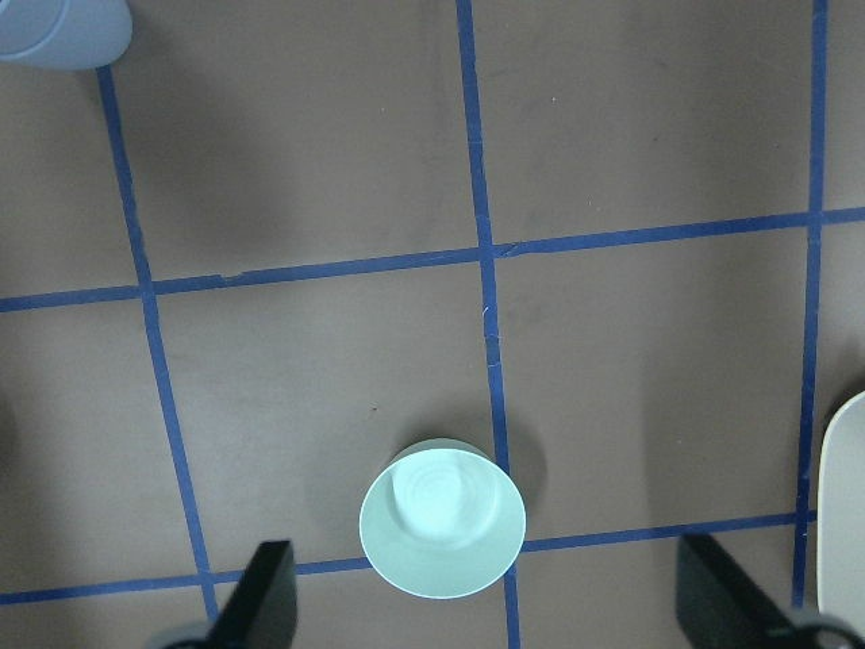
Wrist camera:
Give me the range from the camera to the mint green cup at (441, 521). 494 mm.
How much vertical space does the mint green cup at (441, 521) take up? 42 mm.
